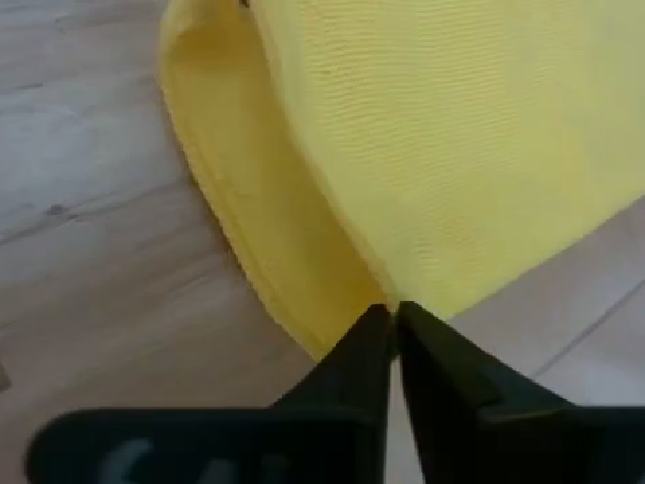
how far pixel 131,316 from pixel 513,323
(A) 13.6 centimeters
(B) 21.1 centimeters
(A)
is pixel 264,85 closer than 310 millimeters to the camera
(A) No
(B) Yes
(B)
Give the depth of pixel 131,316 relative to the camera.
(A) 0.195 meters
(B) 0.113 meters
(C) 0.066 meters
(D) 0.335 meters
(B)
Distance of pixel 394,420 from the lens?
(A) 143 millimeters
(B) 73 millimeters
(A)
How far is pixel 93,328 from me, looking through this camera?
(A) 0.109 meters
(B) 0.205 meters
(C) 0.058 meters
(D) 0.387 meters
(A)
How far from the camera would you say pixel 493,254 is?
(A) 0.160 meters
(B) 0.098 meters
(A)
